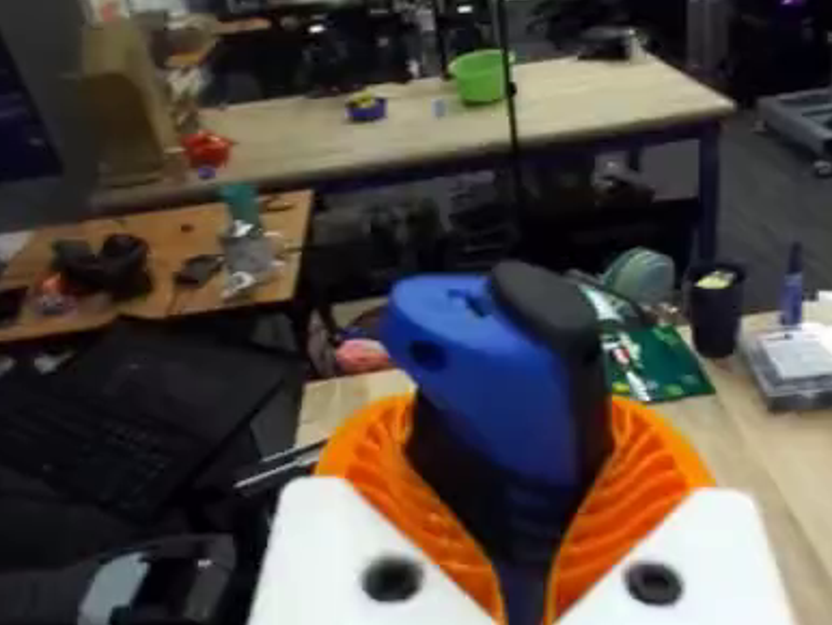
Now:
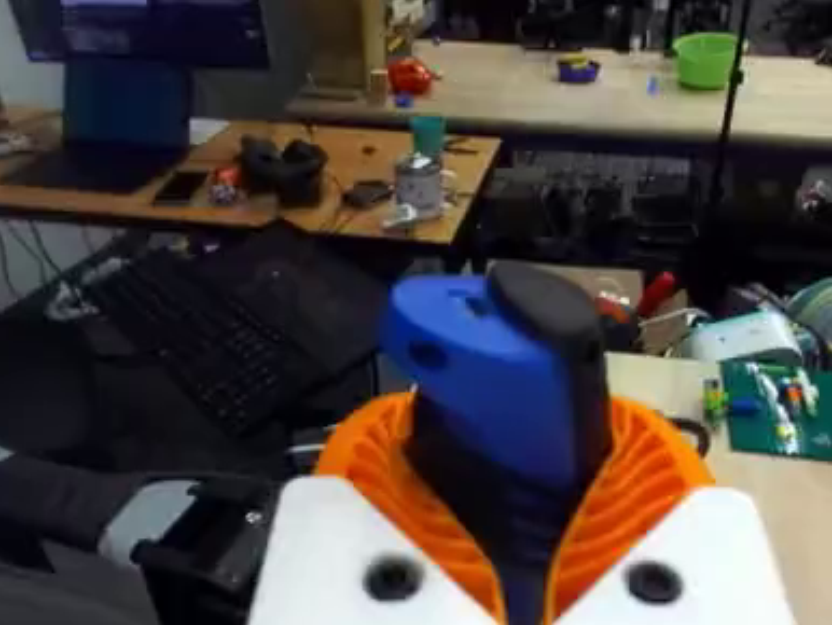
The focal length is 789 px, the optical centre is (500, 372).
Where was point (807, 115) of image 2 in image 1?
[582, 109]
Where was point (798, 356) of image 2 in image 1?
[618, 322]
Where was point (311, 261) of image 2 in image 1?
[166, 347]
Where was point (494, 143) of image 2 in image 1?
[307, 194]
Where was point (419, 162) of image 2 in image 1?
[241, 230]
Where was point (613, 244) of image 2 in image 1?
[442, 261]
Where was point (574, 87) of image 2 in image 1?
[367, 125]
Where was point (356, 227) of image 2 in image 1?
[197, 303]
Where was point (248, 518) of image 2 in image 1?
[200, 565]
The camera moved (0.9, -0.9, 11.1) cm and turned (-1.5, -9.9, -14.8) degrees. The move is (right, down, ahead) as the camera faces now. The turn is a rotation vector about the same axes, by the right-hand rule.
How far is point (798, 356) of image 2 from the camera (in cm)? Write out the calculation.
Match in image 1: (618, 322)
Lens distortion: small
Corrected for the turn = (618, 322) rotated by (1.5, 9.9, 14.8) degrees = (774, 350)
Parallax in x = 774 - 798 = -24 px
Pixels from centre = 774 - 500 = 274 px
Depth = (focal length · move right - pixels from centre · move ahead) / parallax = (789 · 0.9 - 274 · 11.1) / (-24) = (710.1 - 3041.4) / (-24) = -2331.3 / (-24) = 97.1 cm
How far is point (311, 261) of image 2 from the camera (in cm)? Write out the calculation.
Match in image 1: (166, 347)
Lens distortion: small
Corrected for the turn = (166, 347) rotated by (1.5, 9.9, 14.8) degrees = (334, 265)
Parallax in x = 334 - 311 = 23 px
Pixels from centre = 334 - 500 = -166 px
Depth = (focal length · move right - pixels from centre · move ahead) / parallax = (789 · 0.9 - (-166) · 11.1) / 23 = (710.1 - (-1842.6)) / 23 = 2552.7 / 23 = 111.0 cm
